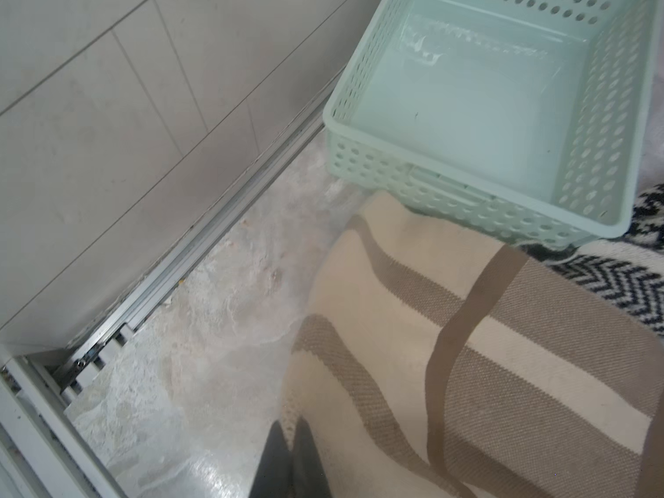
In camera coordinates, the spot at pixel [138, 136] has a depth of twenty-three centimetres.
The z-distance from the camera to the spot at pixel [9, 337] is twenty-three centimetres.
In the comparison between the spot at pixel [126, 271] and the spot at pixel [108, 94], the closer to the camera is the spot at pixel [108, 94].
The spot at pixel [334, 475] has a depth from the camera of eleven centimetres.
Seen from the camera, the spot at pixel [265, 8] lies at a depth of twenty-seven centimetres.
